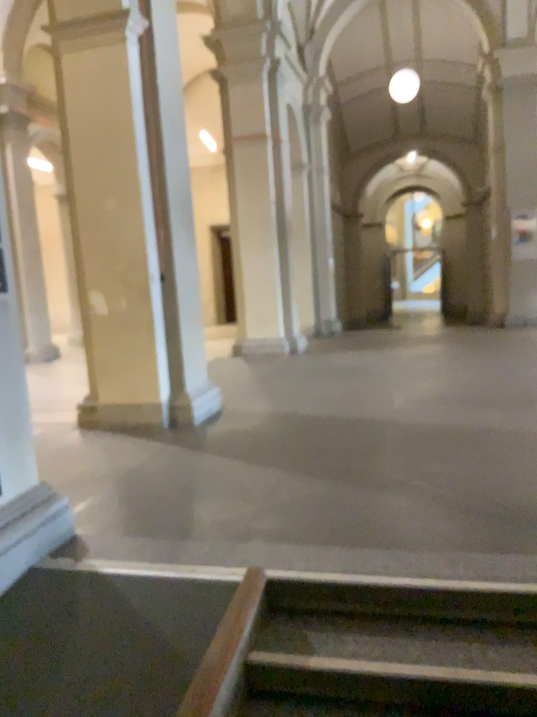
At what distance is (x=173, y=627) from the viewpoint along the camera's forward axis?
2104mm

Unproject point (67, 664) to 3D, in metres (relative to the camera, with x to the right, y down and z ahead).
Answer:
(-0.66, 1.03, 1.98)

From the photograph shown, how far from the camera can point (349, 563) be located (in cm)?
244

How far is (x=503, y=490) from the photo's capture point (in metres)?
3.07

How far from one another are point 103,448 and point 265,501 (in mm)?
1693

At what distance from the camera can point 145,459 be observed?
4066mm

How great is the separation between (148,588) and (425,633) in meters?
1.05

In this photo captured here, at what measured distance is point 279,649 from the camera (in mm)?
2117

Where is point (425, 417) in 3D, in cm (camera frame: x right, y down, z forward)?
(121, 51, 461)

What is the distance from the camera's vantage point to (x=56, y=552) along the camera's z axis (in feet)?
8.85

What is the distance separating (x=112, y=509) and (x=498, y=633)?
6.36ft

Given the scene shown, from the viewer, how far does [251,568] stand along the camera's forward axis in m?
2.37

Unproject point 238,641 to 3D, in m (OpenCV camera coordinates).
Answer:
(-0.10, 0.97, 2.02)

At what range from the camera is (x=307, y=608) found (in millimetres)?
2344

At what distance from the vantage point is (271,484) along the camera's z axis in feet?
11.3

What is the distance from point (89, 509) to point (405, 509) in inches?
64.3

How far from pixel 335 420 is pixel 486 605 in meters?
2.53
